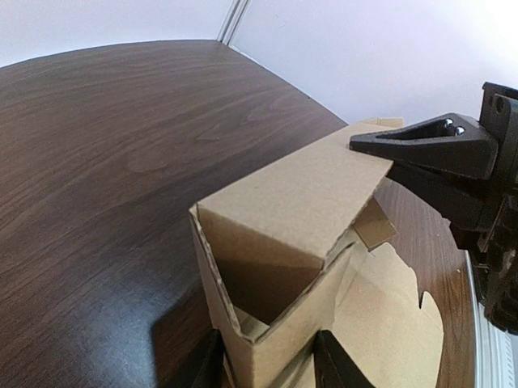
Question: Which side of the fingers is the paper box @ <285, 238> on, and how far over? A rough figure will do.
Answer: From here, 1 millimeter to the right.

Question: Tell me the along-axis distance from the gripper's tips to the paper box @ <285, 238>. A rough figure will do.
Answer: About 5 millimeters, forward only.

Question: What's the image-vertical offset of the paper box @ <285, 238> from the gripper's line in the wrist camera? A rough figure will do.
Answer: That's 43 millimeters up, gripper frame.

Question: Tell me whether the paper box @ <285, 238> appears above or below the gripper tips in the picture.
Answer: In the picture, the paper box @ <285, 238> is above the gripper tips.

